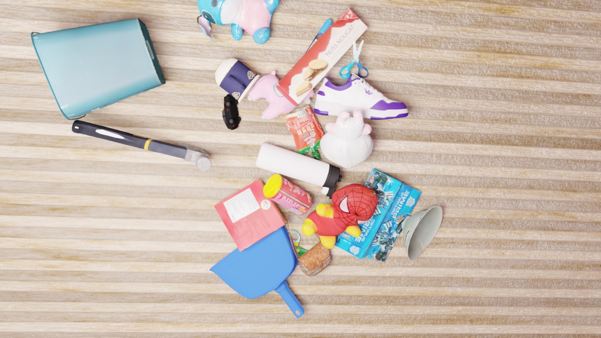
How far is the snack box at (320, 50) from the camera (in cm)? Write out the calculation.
Edges: (358, 17), (285, 98)
Actual size across the view ≈ 27.1 cm
Apparent size = √((358 − 285)² + (98 − 17)²) = 109 px
Focal length ≈ 430 px
Depth = focal length × actual size / apparent size = 430 × 27.1 / 109 = 106.9 cm
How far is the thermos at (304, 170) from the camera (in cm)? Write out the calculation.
Edges: (259, 150), (336, 183)
Actual size across the view ≈ 22.5 cm
Apparent size = √((336 − 259)² + (183 − 150)²) = 84 px
Depth = focal length × actual size / apparent size = 430 × 22.5 / 84 = 115.2 cm
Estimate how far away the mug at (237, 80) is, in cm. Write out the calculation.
Edges: (219, 66), (250, 89)
Actual size across the view ≈ 9.7 cm
Apparent size = √((250 − 219)² + (89 − 66)²) = 39 px
Depth = focal length × actual size / apparent size = 430 × 9.7 / 39 = 106.9 cm
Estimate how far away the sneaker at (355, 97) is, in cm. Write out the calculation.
Edges: (314, 102), (408, 110)
Actual size across the view ≈ 24.4 cm
Apparent size = √((408 − 314)² + (110 − 102)²) = 94 px
Depth = focal length × actual size / apparent size = 430 × 24.4 / 94 = 111.6 cm
